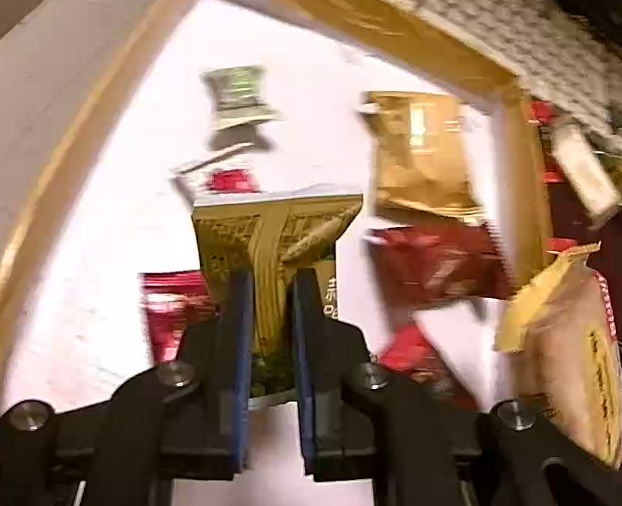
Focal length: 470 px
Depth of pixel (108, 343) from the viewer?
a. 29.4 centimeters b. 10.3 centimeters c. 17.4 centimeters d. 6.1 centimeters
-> c
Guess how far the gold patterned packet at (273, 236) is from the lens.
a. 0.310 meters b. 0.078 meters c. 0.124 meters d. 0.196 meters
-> c
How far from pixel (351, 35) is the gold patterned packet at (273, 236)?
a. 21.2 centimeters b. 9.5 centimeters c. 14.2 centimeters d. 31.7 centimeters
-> a
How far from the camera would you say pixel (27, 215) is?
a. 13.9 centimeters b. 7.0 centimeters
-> a
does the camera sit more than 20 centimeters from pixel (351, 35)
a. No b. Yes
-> b
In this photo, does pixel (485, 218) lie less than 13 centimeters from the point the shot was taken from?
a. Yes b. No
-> b
